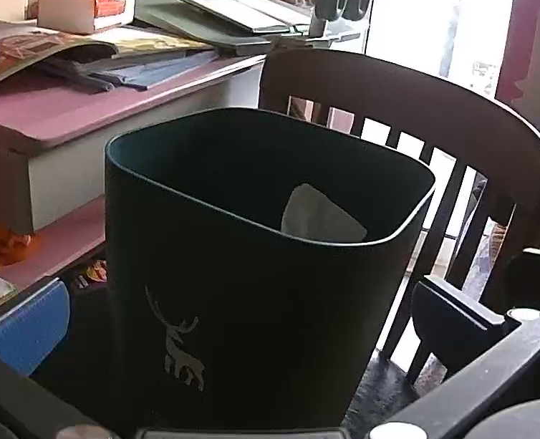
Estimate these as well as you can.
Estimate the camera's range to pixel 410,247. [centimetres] 34.3 cm
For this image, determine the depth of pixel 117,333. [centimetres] 40.5 cm
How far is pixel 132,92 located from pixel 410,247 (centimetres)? 31.2 cm
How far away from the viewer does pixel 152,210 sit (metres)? 0.330 m
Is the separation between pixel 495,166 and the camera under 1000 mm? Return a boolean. True
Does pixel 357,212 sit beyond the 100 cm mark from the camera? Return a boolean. False
